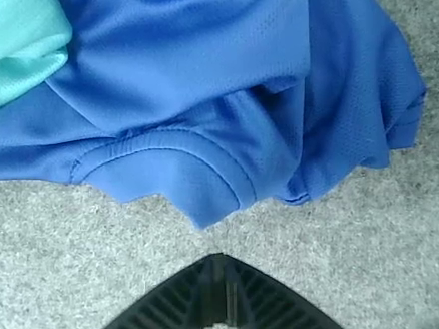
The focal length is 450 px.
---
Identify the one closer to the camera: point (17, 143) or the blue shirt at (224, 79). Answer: blue shirt at (224, 79)
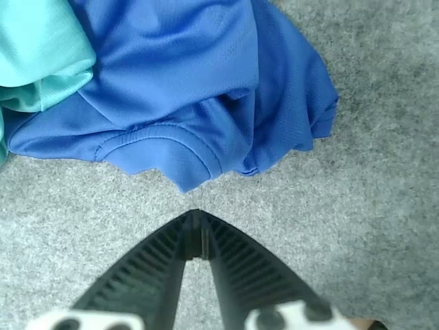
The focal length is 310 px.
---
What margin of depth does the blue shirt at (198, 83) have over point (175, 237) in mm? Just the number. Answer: 35
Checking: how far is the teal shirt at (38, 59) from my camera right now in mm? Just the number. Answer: 143
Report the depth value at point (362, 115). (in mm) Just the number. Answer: 182
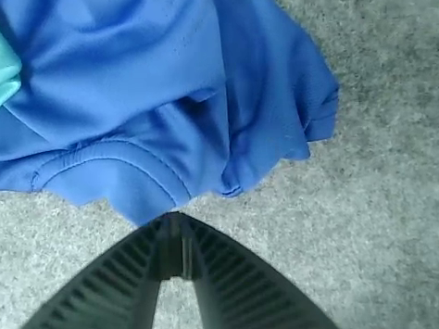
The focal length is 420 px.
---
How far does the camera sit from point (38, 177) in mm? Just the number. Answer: 199
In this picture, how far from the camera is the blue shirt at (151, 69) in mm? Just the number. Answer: 152
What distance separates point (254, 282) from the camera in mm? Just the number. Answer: 100
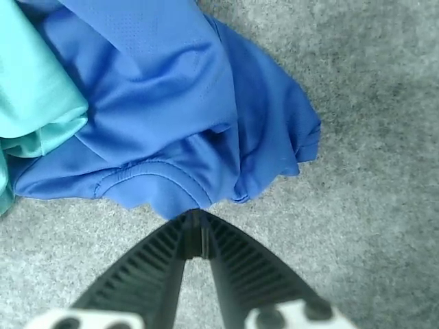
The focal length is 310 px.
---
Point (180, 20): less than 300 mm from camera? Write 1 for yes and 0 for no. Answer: 1
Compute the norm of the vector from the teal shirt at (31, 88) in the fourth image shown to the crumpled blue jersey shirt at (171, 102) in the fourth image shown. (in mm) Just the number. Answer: 67
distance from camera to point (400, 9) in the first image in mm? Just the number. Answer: 177
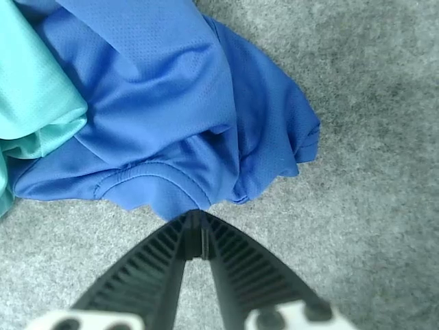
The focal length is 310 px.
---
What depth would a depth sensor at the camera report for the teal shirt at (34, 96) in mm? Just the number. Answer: 152
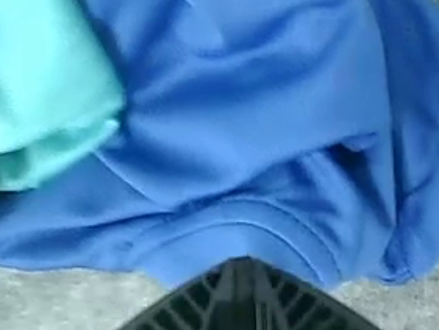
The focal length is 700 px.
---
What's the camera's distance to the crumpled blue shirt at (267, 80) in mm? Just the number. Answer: 211
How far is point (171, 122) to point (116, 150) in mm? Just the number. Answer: 24
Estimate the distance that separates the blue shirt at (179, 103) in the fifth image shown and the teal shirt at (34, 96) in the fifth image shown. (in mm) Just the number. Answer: 70
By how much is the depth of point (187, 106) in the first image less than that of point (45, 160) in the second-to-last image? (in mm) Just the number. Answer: 40
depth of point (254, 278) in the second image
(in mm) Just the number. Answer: 91
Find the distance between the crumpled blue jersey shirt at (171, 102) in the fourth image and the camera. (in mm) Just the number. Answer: 160
